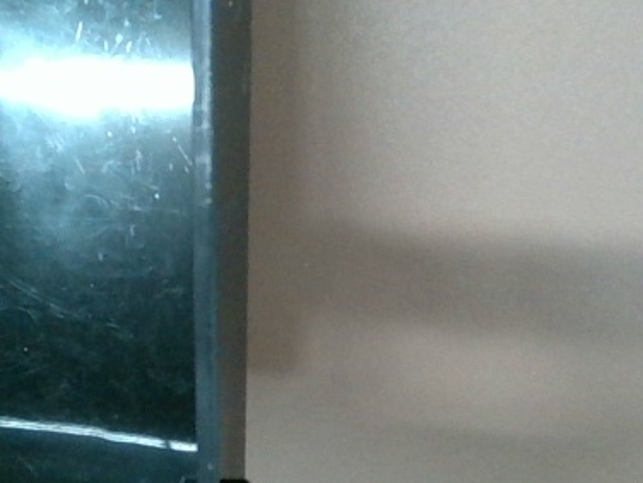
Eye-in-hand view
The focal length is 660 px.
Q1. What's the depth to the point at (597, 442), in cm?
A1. Approximately 24.7 centimetres

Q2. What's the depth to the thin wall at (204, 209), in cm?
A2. Approximately 11.9 centimetres

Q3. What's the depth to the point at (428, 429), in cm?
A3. Approximately 25.0 centimetres

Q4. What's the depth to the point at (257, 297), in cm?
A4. Approximately 24.5 centimetres

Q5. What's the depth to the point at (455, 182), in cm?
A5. Approximately 23.3 centimetres

